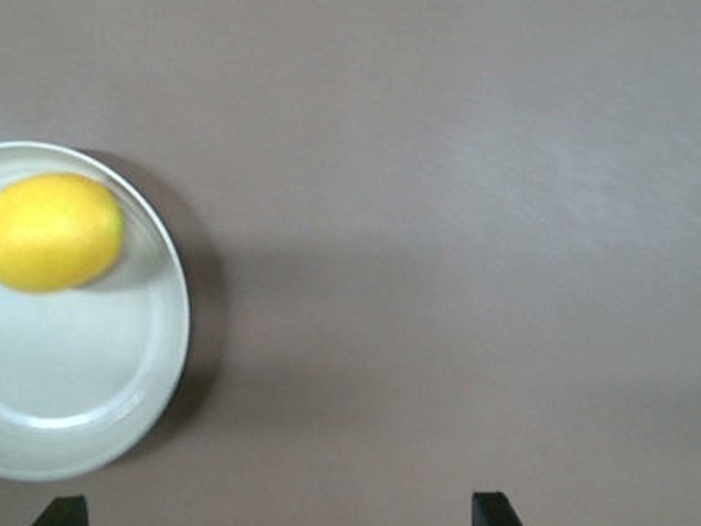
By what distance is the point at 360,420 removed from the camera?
1.278ft

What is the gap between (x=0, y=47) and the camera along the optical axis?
39.2 centimetres

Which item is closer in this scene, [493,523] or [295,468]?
[493,523]

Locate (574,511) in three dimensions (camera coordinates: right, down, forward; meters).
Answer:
(0.131, 0.146, 0.383)

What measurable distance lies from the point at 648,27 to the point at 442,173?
13.7 centimetres

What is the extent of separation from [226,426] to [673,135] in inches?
12.16

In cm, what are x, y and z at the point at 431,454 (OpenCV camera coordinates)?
(4.8, 11.4, 38.8)

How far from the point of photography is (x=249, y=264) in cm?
38.9

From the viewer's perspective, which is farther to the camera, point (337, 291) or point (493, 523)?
point (337, 291)

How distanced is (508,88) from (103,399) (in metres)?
0.297

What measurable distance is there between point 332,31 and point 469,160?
11.0 cm

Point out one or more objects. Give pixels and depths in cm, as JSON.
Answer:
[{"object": "lemon", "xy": [49, 231], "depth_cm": 32.9}]

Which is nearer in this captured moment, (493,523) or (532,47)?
(493,523)

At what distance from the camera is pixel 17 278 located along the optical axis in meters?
0.337

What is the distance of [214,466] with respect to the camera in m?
0.396

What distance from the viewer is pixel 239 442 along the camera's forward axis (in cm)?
39.4

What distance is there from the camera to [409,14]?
374 millimetres

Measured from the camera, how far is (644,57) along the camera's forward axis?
0.366 meters
